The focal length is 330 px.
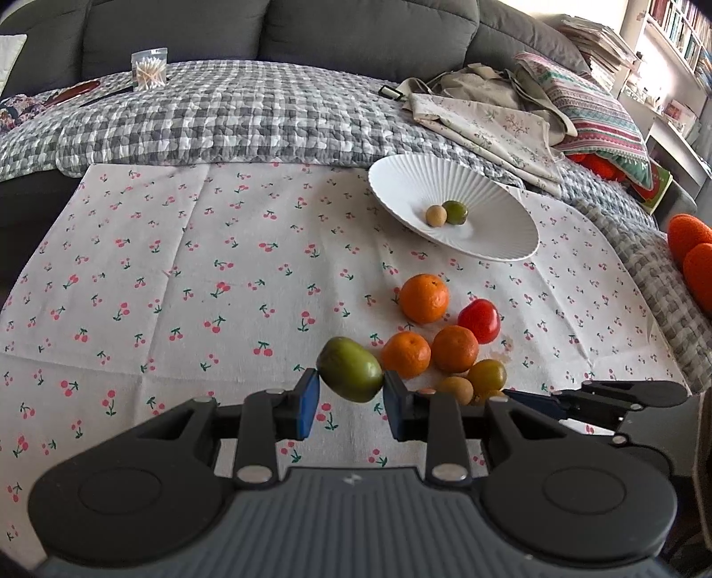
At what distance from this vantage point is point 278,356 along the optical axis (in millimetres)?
234

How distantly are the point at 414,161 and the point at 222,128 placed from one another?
26.4 cm

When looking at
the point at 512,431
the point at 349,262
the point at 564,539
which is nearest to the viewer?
the point at 564,539

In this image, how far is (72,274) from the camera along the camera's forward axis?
23.2cm

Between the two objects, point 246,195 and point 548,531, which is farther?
point 246,195

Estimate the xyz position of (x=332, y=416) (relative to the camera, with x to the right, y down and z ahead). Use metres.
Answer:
(-0.012, 0.078, 0.210)

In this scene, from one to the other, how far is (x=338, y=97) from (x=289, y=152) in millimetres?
176

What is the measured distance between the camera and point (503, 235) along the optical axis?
0.367m

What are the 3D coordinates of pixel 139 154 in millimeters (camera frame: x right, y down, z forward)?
(-285, -195, 349)

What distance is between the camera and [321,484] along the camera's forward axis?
5.8 cm

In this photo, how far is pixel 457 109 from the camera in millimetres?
583

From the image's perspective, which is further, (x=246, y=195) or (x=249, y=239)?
(x=246, y=195)

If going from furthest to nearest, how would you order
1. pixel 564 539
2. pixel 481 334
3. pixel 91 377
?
pixel 481 334 → pixel 91 377 → pixel 564 539

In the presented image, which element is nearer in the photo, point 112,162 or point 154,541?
point 154,541

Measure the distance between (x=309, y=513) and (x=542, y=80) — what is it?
3.087 ft

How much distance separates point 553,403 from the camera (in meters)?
0.186

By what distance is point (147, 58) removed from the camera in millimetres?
390

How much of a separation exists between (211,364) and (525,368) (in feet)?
0.848

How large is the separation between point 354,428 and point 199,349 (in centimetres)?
12.4

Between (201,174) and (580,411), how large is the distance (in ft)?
1.506

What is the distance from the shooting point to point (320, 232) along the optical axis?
329mm

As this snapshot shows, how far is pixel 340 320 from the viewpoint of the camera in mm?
262

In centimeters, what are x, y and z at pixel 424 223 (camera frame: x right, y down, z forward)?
(8.4, -8.6, 36.7)
